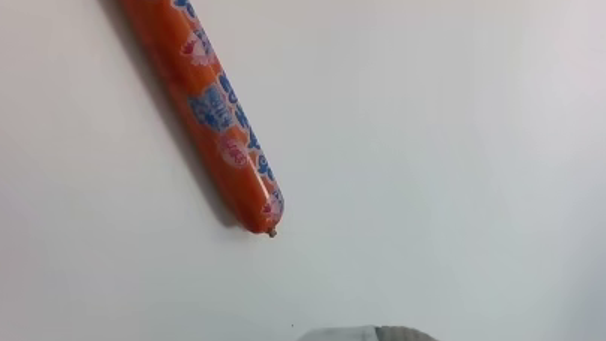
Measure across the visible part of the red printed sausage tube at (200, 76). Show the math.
Real span ≈ 3.0 cm
Opposite edges: (167, 92), (221, 66)
Span in pixels = √((221 − 167)² + (92 − 66)²) = 60 px
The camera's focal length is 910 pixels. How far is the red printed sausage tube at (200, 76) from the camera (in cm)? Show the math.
Distance from the camera = focal length × real span ÷ span in pixels = 910 × 3.0 ÷ 60 = 45.5 cm
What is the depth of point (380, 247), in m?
0.605
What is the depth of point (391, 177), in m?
0.612
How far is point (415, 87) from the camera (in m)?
0.632
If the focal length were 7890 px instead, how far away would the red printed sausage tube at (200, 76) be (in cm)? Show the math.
Distance from the camera = focal length × real span ÷ span in pixels = 7890 × 3.0 ÷ 60 = 394.5 cm
